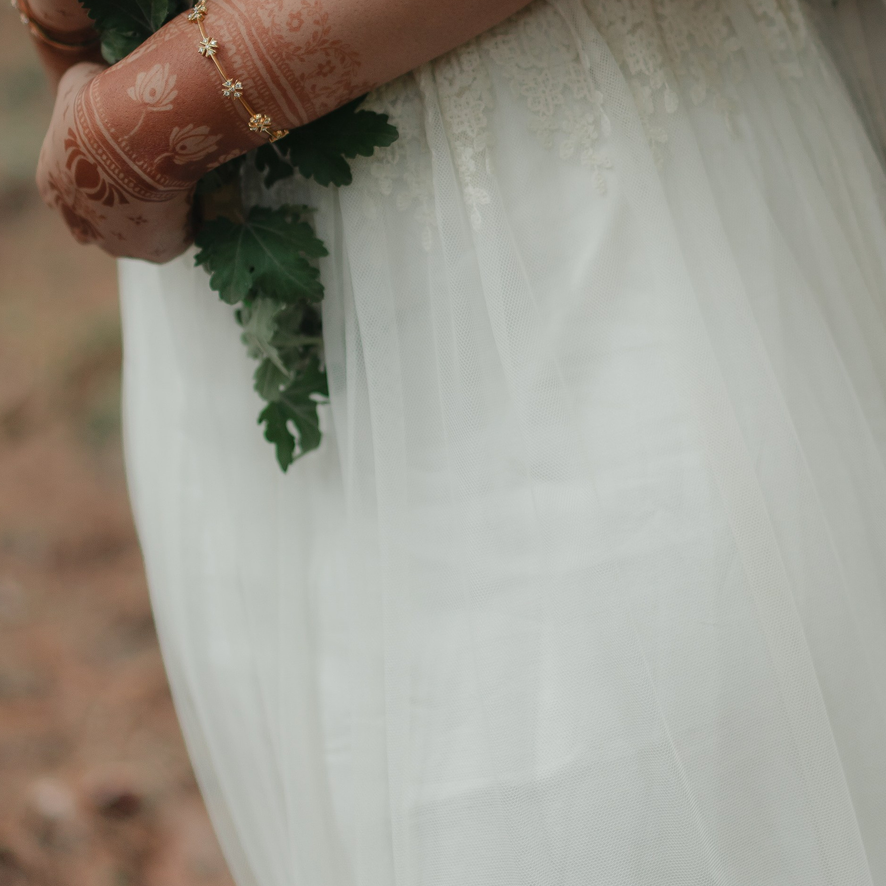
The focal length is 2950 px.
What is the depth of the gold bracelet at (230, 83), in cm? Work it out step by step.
Edge pixels: (189, 10), (274, 142)
Real size: about 6.1 cm
Size in the image = sqrt((274 - 189)^2 + (142 - 10)^2) = 157 px
Depth = focal length * real size / size in the image = 2950 * 6.1 / 157 = 114.6 cm
